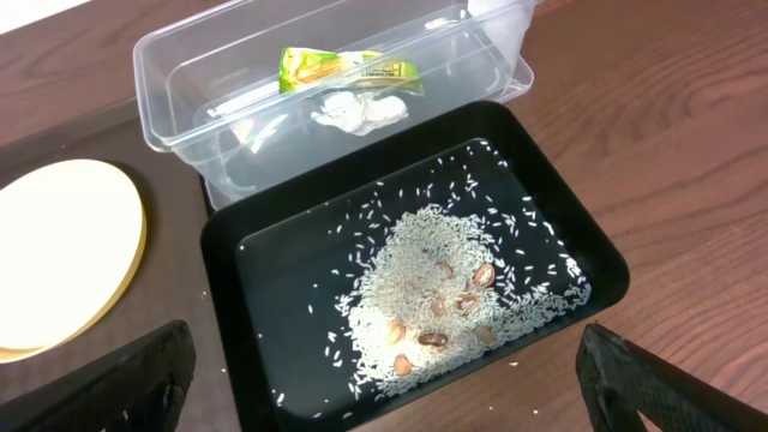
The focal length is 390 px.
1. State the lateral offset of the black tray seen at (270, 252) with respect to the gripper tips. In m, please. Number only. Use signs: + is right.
-0.094
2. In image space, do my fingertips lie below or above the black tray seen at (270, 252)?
below
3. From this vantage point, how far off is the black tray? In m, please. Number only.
0.327
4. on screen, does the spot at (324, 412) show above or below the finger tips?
below
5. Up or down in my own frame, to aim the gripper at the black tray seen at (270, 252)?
down
